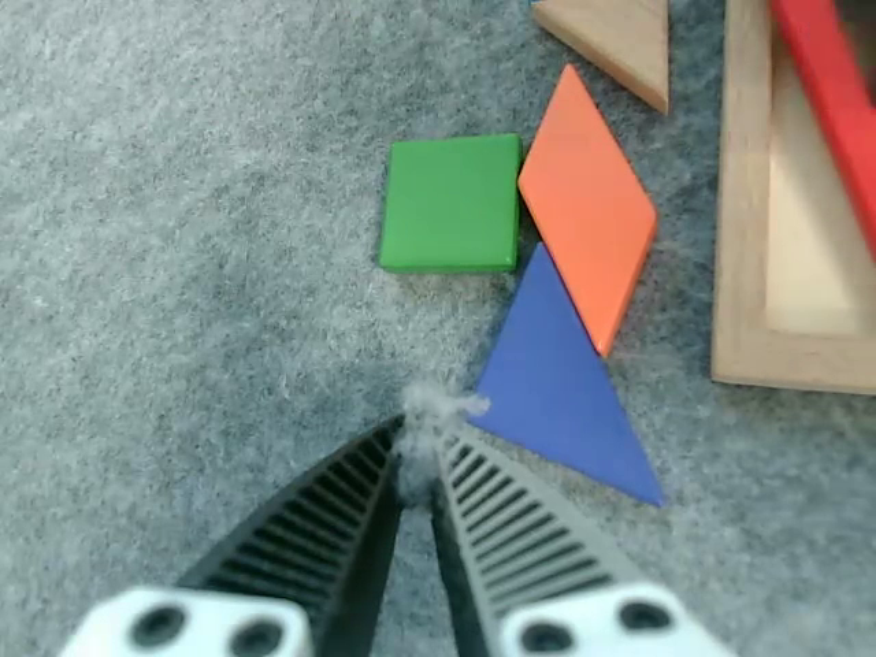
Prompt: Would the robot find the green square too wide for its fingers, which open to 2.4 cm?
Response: yes

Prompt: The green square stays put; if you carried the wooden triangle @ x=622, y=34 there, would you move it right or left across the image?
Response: left

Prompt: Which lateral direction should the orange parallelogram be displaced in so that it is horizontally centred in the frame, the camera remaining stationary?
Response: left

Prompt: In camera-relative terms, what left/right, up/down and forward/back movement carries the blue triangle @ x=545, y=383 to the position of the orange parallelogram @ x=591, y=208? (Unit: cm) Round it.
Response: right 1 cm / up 4 cm / forward 1 cm

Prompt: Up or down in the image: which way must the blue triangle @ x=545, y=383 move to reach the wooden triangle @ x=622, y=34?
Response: up

